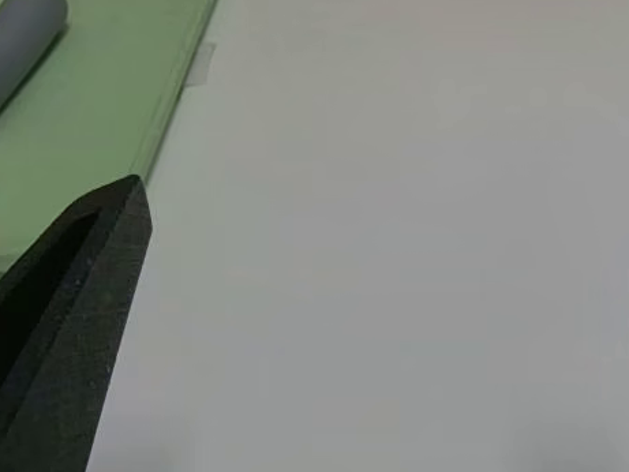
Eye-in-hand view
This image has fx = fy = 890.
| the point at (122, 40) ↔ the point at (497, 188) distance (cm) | 17 |
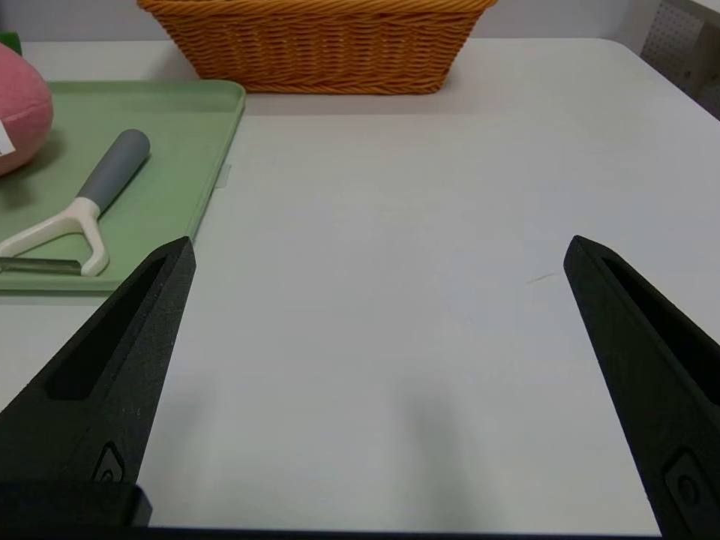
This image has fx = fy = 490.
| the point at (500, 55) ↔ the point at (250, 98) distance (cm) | 28 |
